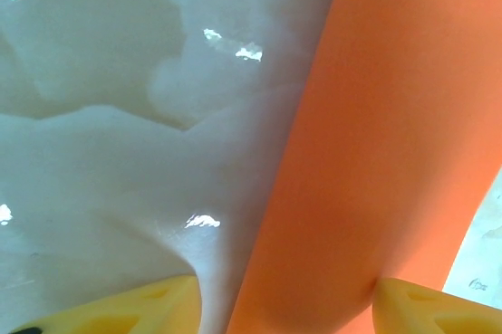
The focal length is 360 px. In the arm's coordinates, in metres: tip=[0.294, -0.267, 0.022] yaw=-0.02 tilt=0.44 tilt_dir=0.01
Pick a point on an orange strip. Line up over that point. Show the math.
Orange strip: pixel (444, 37)
Going straight down, the gripper lands at: (282, 285)
Gap right in the image ≈ 0.043 m
Gap up in the image ≈ 0.062 m
Image right, in the arm's axes = (cos(yaw), sin(yaw)) = (cos(-0.02), sin(-0.02)) = (1.000, -0.020)
Image up, in the arm's axes = (-sin(yaw), cos(yaw)) = (0.020, 1.000)
Move = gap right · image right + gap up · image up = 0.043 · (1.000, -0.020) + 0.062 · (0.020, 1.000) = (0.044, 0.061) m
Goal = tip + move = (0.294, -0.267) + (0.044, 0.061) = (0.338, -0.206) m
Distance to move = √(0.044² + 0.061²) = 0.075 m
Lined up to begin with (within 0.02 m)? 0.075 ≥ 0.02, so no
